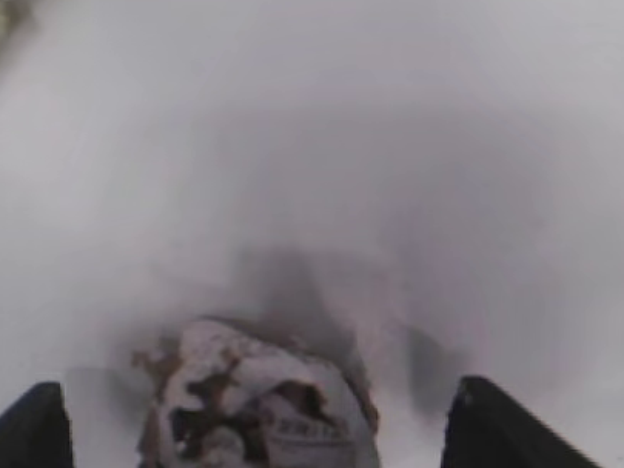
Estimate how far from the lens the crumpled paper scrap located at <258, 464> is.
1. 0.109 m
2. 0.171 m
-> 1. 0.109 m
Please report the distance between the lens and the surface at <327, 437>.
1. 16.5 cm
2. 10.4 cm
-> 2. 10.4 cm
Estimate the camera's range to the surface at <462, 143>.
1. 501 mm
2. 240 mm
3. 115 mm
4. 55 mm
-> 3. 115 mm
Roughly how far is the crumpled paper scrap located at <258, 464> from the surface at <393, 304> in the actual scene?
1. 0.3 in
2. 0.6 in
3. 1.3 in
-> 3. 1.3 in
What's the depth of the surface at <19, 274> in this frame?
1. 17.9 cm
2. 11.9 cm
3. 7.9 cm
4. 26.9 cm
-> 2. 11.9 cm
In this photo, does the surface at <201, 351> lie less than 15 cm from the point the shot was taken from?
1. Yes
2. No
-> 1. Yes
